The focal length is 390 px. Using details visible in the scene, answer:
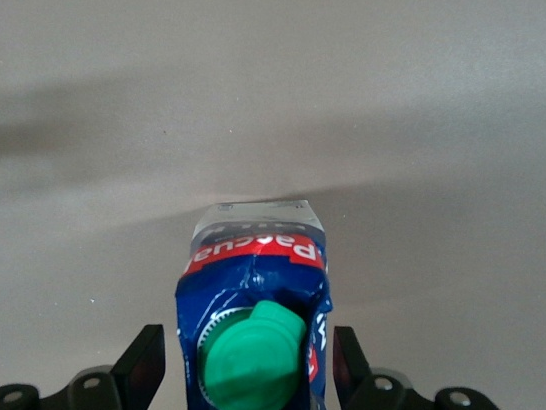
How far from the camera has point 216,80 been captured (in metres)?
0.284

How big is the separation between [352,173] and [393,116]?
5.2 cm

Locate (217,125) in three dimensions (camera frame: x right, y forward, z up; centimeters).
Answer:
(-4.1, 29.0, 5.9)

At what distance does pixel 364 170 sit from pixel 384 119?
0.134ft

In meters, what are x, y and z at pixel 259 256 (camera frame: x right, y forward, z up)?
(-0.004, 0.129, -0.017)

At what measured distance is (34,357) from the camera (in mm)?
318

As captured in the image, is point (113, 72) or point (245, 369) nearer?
point (245, 369)

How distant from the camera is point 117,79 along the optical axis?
28.1 cm

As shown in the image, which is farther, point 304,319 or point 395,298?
point 395,298

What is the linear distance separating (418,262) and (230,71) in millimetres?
210

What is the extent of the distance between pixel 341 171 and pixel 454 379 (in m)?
0.212

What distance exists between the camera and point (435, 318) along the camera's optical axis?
324mm

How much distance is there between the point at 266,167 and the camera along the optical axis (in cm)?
29.7

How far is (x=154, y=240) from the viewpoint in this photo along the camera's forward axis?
11.95 inches

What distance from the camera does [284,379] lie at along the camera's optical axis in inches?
4.50

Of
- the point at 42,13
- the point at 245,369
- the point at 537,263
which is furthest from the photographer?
the point at 537,263

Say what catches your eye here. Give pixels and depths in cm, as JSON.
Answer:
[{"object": "milk", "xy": [254, 296], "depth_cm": 12.2}]

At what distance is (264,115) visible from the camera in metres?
0.289
